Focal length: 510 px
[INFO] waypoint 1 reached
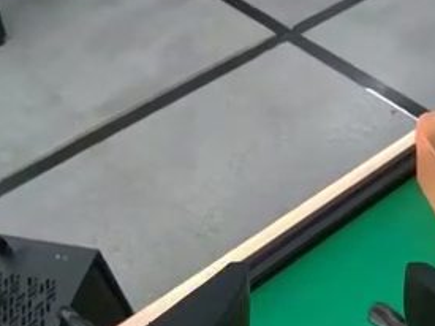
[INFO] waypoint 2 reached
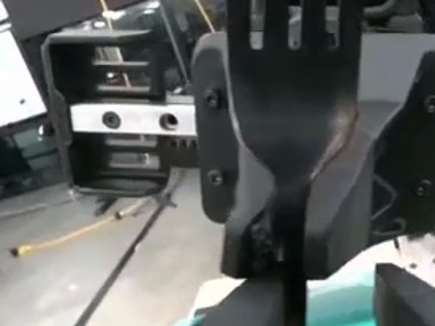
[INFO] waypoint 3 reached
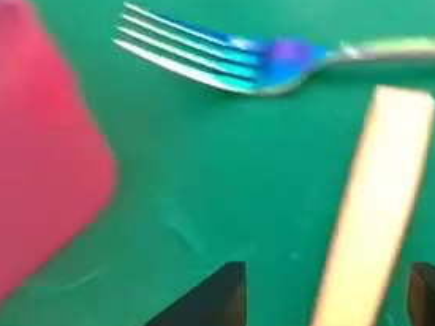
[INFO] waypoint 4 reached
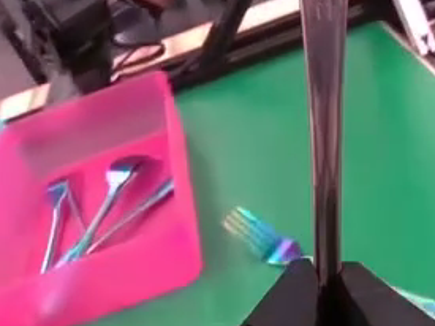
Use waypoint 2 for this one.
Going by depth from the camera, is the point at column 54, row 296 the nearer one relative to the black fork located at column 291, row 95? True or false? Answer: False
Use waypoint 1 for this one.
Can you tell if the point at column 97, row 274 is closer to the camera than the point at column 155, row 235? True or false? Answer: True
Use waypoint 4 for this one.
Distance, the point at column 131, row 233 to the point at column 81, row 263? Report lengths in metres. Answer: About 0.11 m apart.
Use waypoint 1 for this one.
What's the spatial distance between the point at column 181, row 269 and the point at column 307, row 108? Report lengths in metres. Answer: Estimated: 0.78 m.
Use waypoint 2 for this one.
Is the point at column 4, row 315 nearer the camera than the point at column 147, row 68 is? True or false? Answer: False
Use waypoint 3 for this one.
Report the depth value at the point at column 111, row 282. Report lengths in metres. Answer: Around 0.16 m.
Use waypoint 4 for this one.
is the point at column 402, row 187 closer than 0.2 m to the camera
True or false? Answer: False
